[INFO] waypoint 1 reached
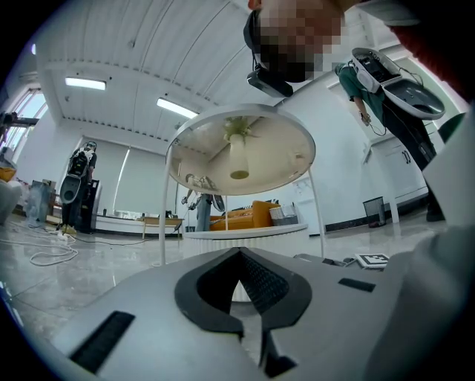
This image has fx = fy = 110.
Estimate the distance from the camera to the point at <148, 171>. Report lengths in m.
~2.79 m.
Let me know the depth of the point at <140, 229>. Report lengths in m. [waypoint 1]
~2.13 m.
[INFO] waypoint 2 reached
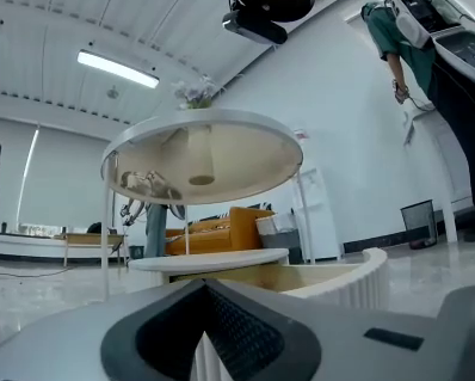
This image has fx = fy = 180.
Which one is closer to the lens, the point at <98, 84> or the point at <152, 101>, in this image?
The point at <98, 84>.
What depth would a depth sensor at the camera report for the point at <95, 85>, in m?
~2.15 m.
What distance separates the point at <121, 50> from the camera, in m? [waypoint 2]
~1.66 m.
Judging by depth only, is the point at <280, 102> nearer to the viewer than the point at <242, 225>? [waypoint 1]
No.
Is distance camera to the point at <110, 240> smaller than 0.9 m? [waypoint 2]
No.
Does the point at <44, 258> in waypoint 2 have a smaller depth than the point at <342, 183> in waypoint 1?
No.
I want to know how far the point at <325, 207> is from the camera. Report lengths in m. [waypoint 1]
~1.39 m.
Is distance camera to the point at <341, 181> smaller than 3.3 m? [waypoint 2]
Yes.
